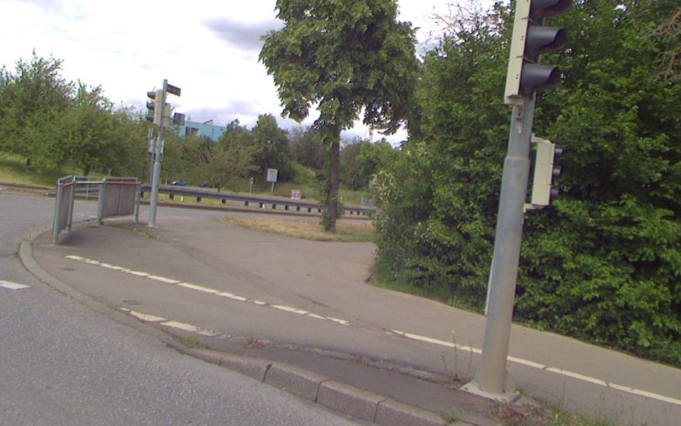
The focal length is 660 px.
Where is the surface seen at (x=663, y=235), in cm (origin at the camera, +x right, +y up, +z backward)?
(409, -27, -855)

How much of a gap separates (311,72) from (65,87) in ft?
105

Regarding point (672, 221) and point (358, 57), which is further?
point (358, 57)

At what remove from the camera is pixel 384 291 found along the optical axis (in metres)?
11.2

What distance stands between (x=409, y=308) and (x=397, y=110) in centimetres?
1499

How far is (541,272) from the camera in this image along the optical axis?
995 centimetres

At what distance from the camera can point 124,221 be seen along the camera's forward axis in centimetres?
1684

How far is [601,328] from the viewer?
30.3 feet

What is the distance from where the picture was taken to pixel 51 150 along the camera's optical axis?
38933 mm

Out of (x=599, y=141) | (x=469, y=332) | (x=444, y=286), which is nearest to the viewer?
(x=469, y=332)

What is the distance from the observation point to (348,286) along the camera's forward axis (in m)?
11.2

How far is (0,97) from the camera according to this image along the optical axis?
44.0 meters

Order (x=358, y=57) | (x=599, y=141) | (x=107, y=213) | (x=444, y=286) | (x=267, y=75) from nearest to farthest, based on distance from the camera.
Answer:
(x=599, y=141)
(x=444, y=286)
(x=107, y=213)
(x=358, y=57)
(x=267, y=75)

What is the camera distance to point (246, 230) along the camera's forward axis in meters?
19.9

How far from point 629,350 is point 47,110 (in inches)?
1705

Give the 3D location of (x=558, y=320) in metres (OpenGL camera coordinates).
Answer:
(3.09, -1.46, -9.53)

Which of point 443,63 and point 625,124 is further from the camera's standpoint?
point 443,63

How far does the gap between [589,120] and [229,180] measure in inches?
2508

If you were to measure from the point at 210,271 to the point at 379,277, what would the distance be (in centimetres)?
363

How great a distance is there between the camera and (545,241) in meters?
9.64

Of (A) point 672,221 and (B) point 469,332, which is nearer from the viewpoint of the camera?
(B) point 469,332

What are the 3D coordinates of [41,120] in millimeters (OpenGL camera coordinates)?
(-17950, 5362, -38641)

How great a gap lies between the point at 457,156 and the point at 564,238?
2.89 metres
